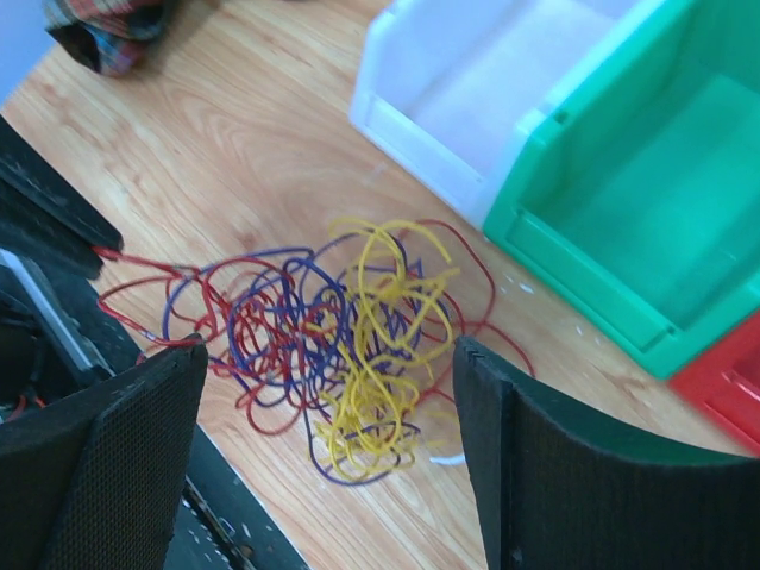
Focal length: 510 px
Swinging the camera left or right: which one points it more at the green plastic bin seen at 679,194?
Right
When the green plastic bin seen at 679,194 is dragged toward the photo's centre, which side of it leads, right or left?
Left
